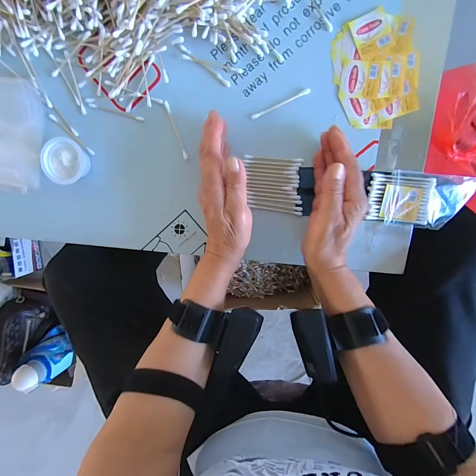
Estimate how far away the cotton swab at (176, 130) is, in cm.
33.0
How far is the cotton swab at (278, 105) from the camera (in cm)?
31.5
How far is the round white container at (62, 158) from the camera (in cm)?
33.1
